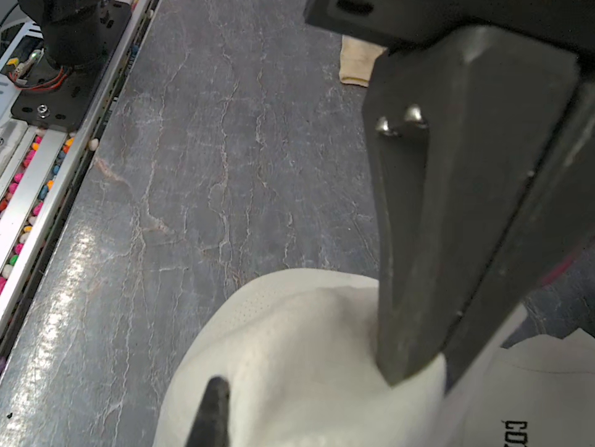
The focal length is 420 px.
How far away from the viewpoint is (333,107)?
1.600ft

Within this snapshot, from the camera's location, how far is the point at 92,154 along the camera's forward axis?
385mm

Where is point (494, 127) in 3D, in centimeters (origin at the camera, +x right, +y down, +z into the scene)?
(3.2, -1.6, 7.5)

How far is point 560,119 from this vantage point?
0.256 ft

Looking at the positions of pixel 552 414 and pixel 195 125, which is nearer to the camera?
pixel 552 414

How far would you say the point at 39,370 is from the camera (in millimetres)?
296

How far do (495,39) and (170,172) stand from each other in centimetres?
36.3

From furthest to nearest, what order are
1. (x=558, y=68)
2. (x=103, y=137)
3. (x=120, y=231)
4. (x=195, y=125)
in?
(x=195, y=125) → (x=103, y=137) → (x=120, y=231) → (x=558, y=68)

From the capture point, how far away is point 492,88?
0.072 metres

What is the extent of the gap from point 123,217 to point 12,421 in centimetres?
16.4

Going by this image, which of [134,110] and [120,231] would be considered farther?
[134,110]

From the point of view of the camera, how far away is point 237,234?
0.386 meters

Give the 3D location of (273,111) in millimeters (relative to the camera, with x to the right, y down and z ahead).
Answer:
(-29, -120, 464)

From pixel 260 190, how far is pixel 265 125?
0.265 ft

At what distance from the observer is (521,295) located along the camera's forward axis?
0.085m

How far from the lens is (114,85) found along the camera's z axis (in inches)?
17.12

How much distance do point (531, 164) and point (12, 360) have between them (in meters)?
0.349

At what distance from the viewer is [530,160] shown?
0.078 m

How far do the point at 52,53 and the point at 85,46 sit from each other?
36 millimetres

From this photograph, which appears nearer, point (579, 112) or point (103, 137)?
point (579, 112)

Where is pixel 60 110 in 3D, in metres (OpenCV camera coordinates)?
(-0.246, -0.108, 0.387)

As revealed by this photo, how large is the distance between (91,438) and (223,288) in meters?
0.139

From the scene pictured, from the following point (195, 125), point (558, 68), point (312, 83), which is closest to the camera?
point (558, 68)
